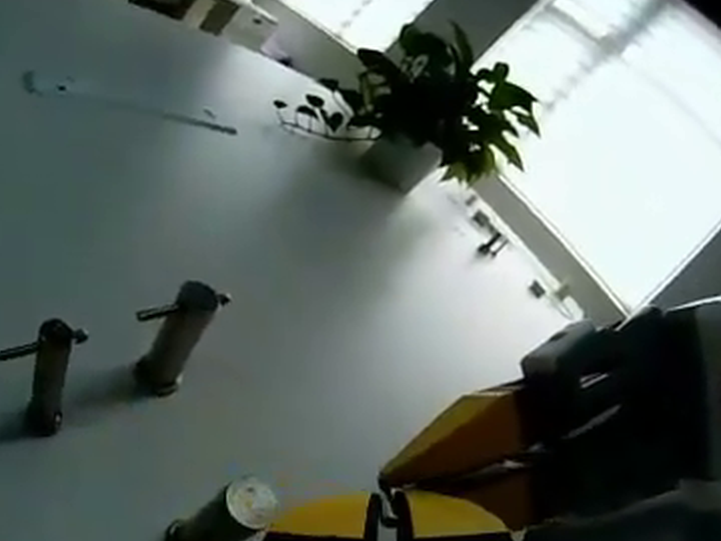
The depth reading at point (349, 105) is 0.8 m.
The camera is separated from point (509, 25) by 2.3 m.
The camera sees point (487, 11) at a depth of 2.4 m.
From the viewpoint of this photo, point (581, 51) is 2.1 m away.
